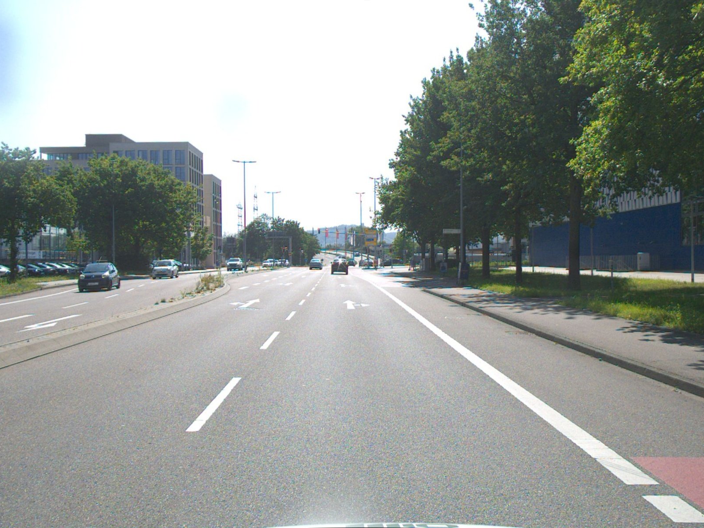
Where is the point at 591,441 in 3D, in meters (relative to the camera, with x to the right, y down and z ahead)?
(2.08, 1.47, 6.14)

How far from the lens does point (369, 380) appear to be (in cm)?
930

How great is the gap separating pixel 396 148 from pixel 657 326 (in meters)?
47.0

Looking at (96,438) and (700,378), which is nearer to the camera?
(96,438)

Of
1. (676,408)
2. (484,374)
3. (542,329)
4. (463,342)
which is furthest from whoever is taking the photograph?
(542,329)

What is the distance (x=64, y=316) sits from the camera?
2057 cm

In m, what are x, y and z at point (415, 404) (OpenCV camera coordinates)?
(0.69, 1.45, 7.72)

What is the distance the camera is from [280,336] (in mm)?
14430

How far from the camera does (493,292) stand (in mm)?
29841

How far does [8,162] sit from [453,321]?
134ft

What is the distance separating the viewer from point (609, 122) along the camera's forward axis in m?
16.6

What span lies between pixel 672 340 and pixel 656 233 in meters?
46.4

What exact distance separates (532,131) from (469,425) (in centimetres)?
2491

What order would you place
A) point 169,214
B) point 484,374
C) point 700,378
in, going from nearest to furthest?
point 700,378
point 484,374
point 169,214

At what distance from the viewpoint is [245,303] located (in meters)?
24.8

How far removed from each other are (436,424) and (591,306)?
14.1 meters

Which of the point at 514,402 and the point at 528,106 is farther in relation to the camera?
the point at 528,106

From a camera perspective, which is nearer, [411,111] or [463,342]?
[463,342]

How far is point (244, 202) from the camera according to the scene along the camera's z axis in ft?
225

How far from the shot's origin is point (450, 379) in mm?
9382

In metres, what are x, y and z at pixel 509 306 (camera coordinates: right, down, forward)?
(4.92, 1.25, 22.12)

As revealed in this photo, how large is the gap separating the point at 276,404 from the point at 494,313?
13.2 metres

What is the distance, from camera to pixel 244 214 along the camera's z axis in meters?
68.5
